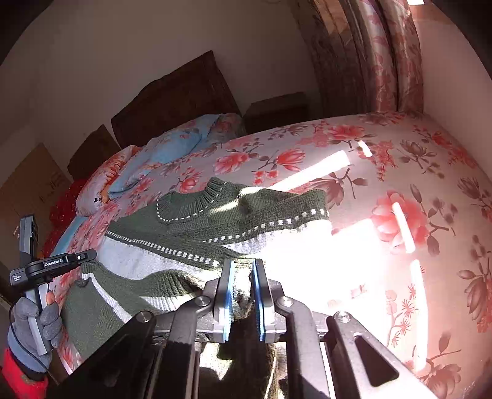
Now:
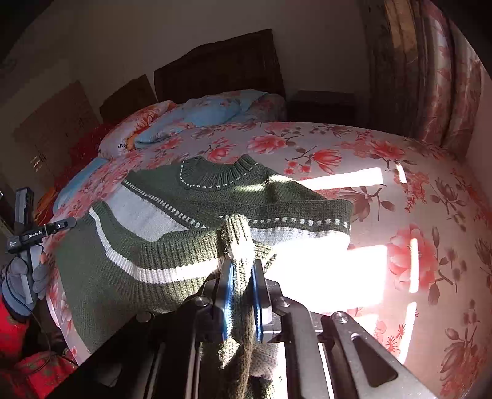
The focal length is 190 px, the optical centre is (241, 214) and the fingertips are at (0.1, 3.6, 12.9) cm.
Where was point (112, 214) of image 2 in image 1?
[103, 267]
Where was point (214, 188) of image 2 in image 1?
[192, 216]
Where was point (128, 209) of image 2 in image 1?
[117, 257]
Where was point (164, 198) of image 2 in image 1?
[148, 239]
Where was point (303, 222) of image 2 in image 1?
[282, 222]
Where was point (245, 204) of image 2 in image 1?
[224, 223]
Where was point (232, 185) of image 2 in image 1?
[207, 209]
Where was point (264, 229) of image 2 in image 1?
[247, 240]
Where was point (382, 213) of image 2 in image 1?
[356, 190]
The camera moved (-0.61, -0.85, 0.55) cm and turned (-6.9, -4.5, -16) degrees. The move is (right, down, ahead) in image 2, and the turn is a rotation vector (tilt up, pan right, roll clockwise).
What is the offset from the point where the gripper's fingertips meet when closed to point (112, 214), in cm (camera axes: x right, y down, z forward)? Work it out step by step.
Match in image 1: (103, 267)
Lens distortion: too large to triangulate
Depth ≈ 27.2 cm
Right of the camera ≈ -22.3 cm
Down from the camera ≈ 0.1 cm
Offset = (right, down, depth) - fingertips = (-22.3, 0.1, 27.2) - (0.1, 3.6, 12.9) = (-22.4, -3.5, 14.3) cm
Between the fingers? no
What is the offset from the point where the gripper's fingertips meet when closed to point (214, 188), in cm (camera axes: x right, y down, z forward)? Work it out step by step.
Match in image 1: (192, 216)
Lens distortion: small
Without the rotation = (192, 216) rotated by (6.9, 4.5, 16) degrees = (212, 182)
Shift in y = 182 - 188 = -6 px, too small to triangulate
Depth ≈ 26.5 cm
Right of the camera = (x - centre x) · depth / focal length = (214 - 241) · 26.5 / 190 = -3.8 cm
Down from the camera = (y - centre y) · depth / focal length = (188 - 214) · 26.5 / 190 = -3.6 cm
Offset = (right, down, depth) - fingertips = (-3.8, -3.6, 26.5) - (0.1, 3.6, 12.9) = (-3.9, -7.2, 13.6) cm
Between the fingers? no
